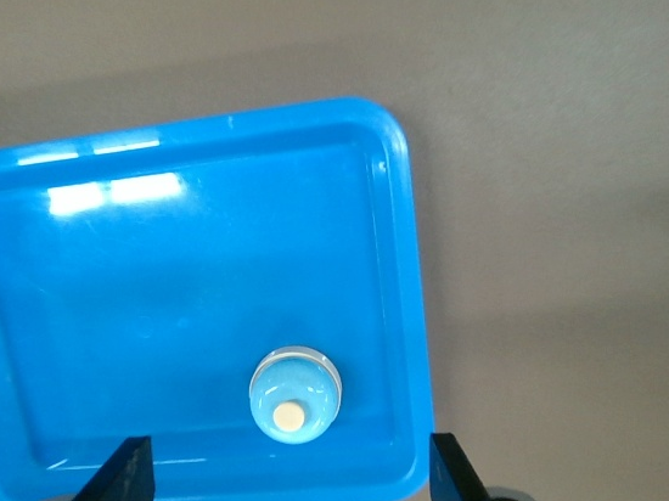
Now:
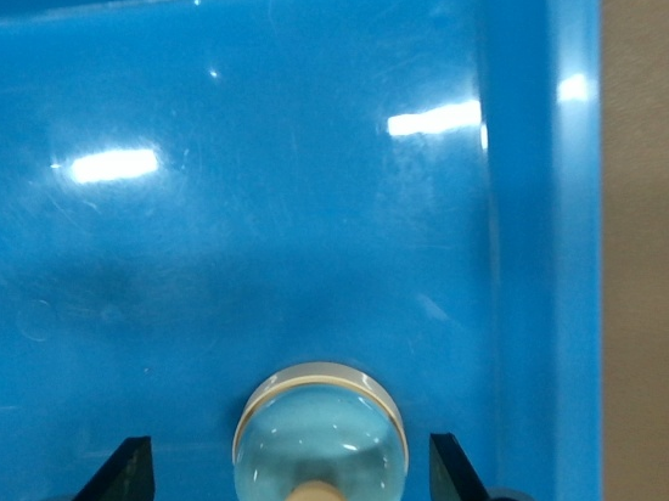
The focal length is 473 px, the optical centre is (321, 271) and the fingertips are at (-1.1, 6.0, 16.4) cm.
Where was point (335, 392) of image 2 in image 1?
[301, 360]
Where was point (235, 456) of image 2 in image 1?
[251, 396]
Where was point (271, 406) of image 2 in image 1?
[270, 368]
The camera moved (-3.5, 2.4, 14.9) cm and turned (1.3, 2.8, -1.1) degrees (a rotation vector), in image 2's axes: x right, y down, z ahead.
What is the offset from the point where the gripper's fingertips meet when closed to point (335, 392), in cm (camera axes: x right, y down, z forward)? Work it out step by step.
Match in image 1: (301, 360)
Lens distortion: small
Without the rotation = (301, 360) rotated by (-1.3, -2.8, 1.1) degrees = (276, 371)
Shift in x = 276 - 335 = -59 px
Pixels from centre = 276 - 321 = -45 px
Depth = (focal length * move right - pixels from centre * move ahead) / shift = (473 * (-3.5) - (-45) * 14.9) / (-59) = (-1655.5 - (-670.5)) / (-59) = -985 / (-59) = 16.7 cm
Right of the camera = (x - centre x) * depth / focal length = (335 - 321) * 16.7 / 473 = 0.5 cm
Down from the camera = (y - centre y) * depth / focal length = (392 - 271) * 16.7 / 473 = 4.3 cm
Offset = (right, down, depth) - fingertips = (0.5, 4.3, 16.7) - (-1.1, 6.0, 16.4) = (1.6, -1.7, 0.3) cm
Between the fingers? maybe
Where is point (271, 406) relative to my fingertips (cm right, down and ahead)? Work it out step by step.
Match in image 1: (270, 368)
Lens distortion: small, but the shift is too small to rely on once the turn is undone
Depth by eye ≈ 16.0 cm
Right of the camera = (x - centre x) * depth / focal length = (271 - 321) * 16.0 / 473 = -1.7 cm
Down from the camera = (y - centre y) * depth / focal length = (406 - 271) * 16.0 / 473 = 4.6 cm
Offset = (right, down, depth) - fingertips = (-1.7, 4.6, 16.0) - (-1.1, 6.0, 16.4) = (-0.6, -1.4, -0.4) cm
Between the fingers? maybe
